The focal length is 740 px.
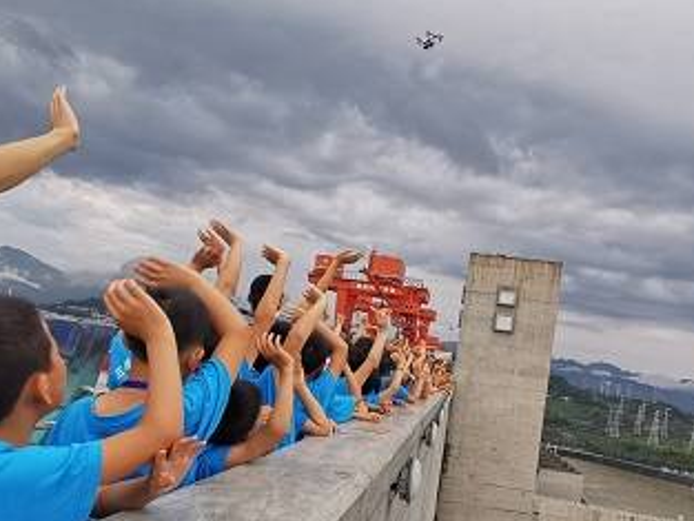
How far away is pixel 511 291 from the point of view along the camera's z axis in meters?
14.1

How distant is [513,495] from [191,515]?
1275 cm

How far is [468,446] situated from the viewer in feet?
45.9

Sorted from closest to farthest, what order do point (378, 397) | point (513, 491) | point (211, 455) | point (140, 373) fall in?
1. point (140, 373)
2. point (211, 455)
3. point (378, 397)
4. point (513, 491)

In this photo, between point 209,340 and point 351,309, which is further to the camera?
point 351,309

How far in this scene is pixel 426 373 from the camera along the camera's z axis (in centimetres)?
1299

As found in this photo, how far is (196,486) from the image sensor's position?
2565mm

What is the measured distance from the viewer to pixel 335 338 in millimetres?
5589

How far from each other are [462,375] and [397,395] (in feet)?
11.5

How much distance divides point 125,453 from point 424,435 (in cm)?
662

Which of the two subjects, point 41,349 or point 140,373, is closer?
point 41,349

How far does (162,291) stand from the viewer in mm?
2698

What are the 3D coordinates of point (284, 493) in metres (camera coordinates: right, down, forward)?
(-0.22, 0.83, 2.61)

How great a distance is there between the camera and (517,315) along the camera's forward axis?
555 inches

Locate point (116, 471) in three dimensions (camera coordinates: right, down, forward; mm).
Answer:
(-584, 541, 1909)

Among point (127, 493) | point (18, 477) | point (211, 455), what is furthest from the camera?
point (211, 455)

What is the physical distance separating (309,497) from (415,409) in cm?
627

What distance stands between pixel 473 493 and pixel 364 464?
36.5ft

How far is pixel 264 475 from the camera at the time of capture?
9.56 feet

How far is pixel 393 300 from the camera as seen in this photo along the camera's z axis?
22.0 meters

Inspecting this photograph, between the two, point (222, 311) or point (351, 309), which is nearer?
point (222, 311)

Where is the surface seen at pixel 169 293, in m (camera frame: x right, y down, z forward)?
(-0.63, 0.13, 2.71)

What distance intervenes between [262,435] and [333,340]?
2.13m
